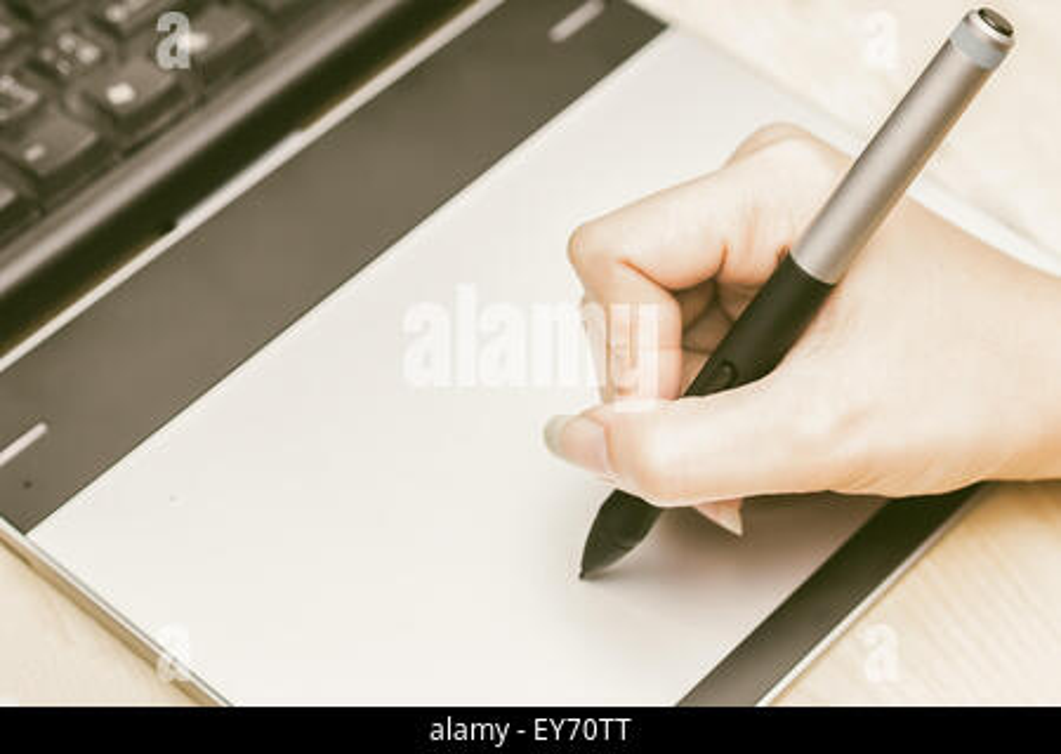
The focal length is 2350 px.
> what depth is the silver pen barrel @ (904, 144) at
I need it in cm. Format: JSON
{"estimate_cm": 41.0}
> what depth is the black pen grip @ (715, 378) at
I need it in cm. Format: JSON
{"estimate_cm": 44.4}
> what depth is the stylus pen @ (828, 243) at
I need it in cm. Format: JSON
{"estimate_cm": 43.0}
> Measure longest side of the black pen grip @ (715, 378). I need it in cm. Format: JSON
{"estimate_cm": 7.0}
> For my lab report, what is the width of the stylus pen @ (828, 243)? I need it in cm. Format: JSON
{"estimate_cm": 0.9}
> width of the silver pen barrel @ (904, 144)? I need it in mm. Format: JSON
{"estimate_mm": 10}
